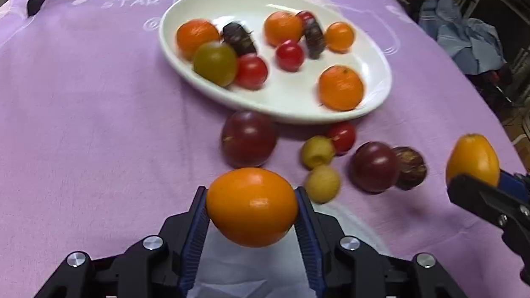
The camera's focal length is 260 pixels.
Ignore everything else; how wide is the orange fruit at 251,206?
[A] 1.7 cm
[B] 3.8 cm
[B] 3.8 cm
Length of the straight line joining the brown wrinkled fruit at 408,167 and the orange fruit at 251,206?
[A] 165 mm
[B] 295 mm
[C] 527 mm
[A] 165 mm
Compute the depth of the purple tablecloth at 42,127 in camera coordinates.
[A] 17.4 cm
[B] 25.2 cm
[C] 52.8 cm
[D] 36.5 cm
[A] 17.4 cm
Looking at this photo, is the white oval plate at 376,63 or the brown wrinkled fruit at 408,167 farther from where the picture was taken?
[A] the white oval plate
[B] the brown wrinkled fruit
[A] the white oval plate
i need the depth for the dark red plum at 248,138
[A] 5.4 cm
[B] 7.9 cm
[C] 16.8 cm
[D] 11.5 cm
[C] 16.8 cm
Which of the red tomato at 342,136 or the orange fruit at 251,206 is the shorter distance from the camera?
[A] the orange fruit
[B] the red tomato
[A] the orange fruit
